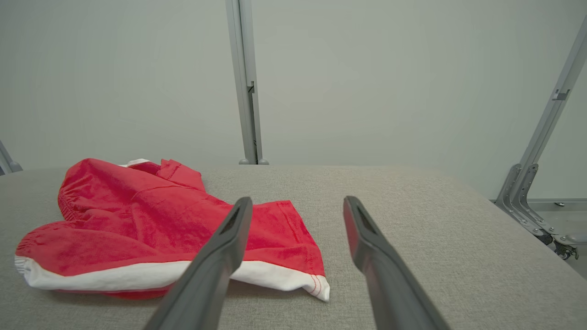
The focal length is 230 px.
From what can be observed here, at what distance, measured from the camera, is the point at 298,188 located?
0.383 m

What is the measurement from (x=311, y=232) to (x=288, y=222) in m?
0.032

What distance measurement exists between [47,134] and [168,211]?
38.36 inches

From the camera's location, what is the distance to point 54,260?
19.9 centimetres

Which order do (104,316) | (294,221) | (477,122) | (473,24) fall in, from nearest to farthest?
1. (104,316)
2. (294,221)
3. (473,24)
4. (477,122)

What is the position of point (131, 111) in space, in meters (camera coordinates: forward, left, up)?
(0.764, 0.554, 0.247)

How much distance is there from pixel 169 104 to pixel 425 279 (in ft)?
2.757

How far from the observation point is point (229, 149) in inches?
32.41

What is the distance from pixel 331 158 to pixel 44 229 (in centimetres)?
73.6

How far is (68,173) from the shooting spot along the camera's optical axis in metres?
0.329

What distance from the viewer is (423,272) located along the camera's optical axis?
23.6 centimetres

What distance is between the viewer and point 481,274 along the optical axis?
0.767ft

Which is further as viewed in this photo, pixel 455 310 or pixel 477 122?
pixel 477 122

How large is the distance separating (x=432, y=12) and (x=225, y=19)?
581 mm

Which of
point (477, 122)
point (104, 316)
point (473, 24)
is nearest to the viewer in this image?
point (104, 316)

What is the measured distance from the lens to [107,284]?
0.188 m

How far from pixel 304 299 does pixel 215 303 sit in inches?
6.39

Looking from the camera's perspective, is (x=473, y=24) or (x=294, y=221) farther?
(x=473, y=24)

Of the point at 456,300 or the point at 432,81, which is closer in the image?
the point at 456,300

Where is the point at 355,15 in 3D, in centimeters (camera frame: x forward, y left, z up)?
(62.1, -17.3, 47.1)

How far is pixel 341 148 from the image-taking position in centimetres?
80.6

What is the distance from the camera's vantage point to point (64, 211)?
29.4 centimetres

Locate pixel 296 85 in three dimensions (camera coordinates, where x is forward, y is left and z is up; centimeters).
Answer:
(71.4, -0.9, 30.9)
